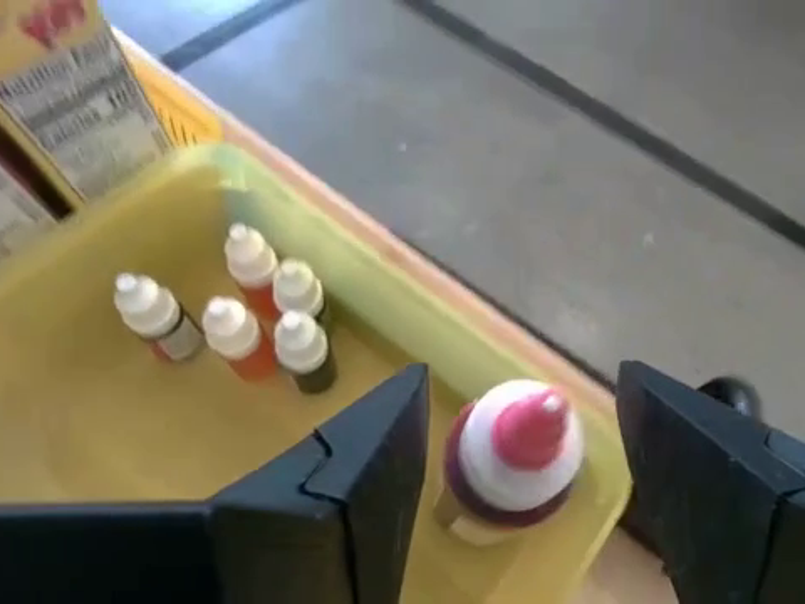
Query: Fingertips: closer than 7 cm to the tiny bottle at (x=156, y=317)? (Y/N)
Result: N
